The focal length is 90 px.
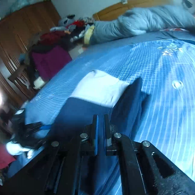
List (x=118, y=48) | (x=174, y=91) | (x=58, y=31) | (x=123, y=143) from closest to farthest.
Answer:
1. (x=123, y=143)
2. (x=174, y=91)
3. (x=118, y=48)
4. (x=58, y=31)

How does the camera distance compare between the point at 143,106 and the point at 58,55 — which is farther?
the point at 58,55

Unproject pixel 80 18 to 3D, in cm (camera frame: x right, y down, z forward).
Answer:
(-38.5, -165.9, 138.6)

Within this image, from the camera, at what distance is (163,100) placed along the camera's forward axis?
200 millimetres

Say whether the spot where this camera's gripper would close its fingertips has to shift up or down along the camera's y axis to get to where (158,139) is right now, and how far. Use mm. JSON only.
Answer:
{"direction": "down", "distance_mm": 55}

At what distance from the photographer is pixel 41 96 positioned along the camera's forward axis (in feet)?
2.142

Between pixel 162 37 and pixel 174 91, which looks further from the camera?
pixel 162 37

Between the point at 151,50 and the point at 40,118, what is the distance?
2.424 ft

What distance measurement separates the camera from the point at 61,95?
19.40 inches

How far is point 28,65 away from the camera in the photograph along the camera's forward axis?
101.9 cm

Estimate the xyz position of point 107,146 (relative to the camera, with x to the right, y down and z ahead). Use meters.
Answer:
(0.008, 0.038, 0.064)

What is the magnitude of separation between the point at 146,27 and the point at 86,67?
816mm

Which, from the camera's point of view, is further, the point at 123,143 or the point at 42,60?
the point at 42,60

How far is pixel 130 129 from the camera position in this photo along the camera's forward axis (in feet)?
0.545

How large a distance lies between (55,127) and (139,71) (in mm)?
360

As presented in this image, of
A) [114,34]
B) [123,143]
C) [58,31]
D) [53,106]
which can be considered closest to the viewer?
[123,143]

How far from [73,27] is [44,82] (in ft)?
4.073

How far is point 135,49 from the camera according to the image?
51.0 cm

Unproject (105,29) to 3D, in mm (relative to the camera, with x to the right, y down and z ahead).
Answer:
(99, -865, 944)

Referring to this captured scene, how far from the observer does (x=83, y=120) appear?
9.02 inches

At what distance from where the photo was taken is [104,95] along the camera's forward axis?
0.262 metres

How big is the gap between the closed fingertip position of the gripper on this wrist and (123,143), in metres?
0.070

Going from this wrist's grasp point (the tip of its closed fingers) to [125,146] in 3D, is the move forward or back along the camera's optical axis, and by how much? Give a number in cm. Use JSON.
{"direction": "back", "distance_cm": 7.1}

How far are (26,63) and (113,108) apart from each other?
1381 mm

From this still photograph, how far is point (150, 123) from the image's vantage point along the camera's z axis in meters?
0.180

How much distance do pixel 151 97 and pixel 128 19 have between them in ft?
3.103

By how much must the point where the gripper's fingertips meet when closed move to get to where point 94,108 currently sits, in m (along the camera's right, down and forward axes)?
(-0.013, -0.003, 0.112)
